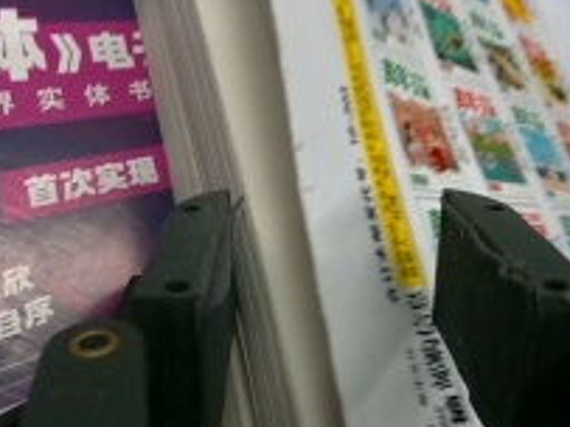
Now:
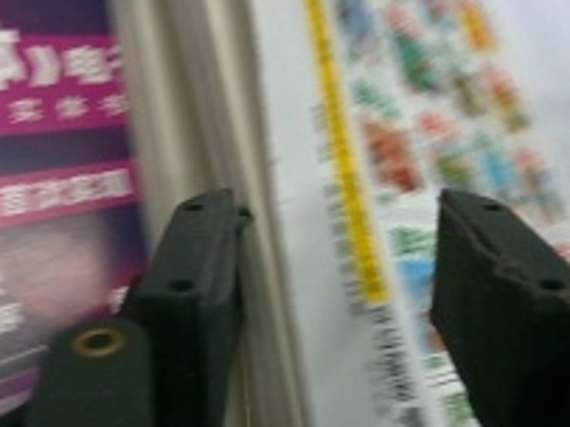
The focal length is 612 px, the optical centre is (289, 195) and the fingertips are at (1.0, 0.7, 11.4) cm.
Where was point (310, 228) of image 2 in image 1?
[339, 214]
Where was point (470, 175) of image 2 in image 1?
[508, 152]
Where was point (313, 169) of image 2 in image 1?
[343, 152]
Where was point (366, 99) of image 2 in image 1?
[395, 78]
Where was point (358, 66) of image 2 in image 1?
[385, 43]
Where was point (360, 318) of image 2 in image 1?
[398, 304]
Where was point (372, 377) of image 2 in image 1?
[413, 364]
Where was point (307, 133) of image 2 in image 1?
[336, 115]
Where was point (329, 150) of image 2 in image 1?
[358, 132]
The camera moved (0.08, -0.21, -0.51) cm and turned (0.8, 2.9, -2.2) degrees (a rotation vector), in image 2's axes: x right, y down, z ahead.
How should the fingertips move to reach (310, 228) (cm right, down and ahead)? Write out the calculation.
Same point in image 1: (339, 214)
Lens distortion: small
Without the rotation = (339, 214) rotated by (-0.8, -2.9, 2.2) degrees = (307, 224)
Shift in y = 224 - 228 = -4 px, too small to triangulate
Depth by eye ≈ 11.8 cm
Right of the camera = (x - centre x) * depth / focal length = (310 - 289) * 11.8 / 612 = 0.4 cm
Down from the camera = (y - centre y) * depth / focal length = (228 - 195) * 11.8 / 612 = 0.6 cm
From the fingertips = (right, down, depth) - fingertips = (0.4, 0.6, 11.8) - (1.0, 0.7, 11.4) = (-0.6, -0.1, 0.4) cm
Between the fingers? yes
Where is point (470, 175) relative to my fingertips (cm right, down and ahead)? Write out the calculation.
Same point in image 1: (508, 152)
Lens distortion: small
Without the rotation = (508, 152) rotated by (-0.8, -2.9, 2.2) degrees = (475, 169)
Shift in y = 169 - 175 = -6 px, too small to triangulate
Depth by eye ≈ 18.8 cm
Right of the camera = (x - centre x) * depth / focal length = (470 - 289) * 18.8 / 612 = 5.6 cm
Down from the camera = (y - centre y) * depth / focal length = (175 - 195) * 18.8 / 612 = -0.6 cm
From the fingertips = (right, down, depth) - fingertips = (5.6, -0.6, 18.8) - (1.0, 0.7, 11.4) = (4.6, -1.3, 7.4) cm
Between the fingers? no
